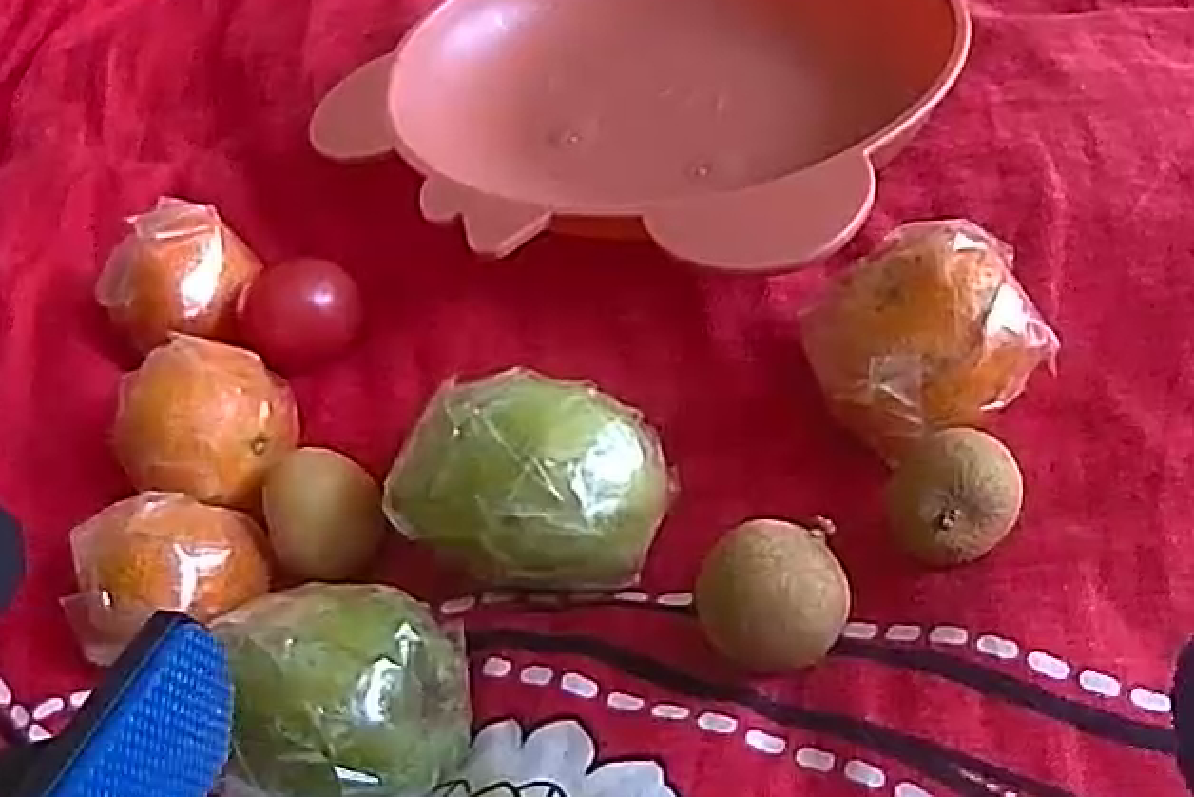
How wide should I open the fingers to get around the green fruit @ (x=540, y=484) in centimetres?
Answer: I'd put it at 4.7 centimeters.
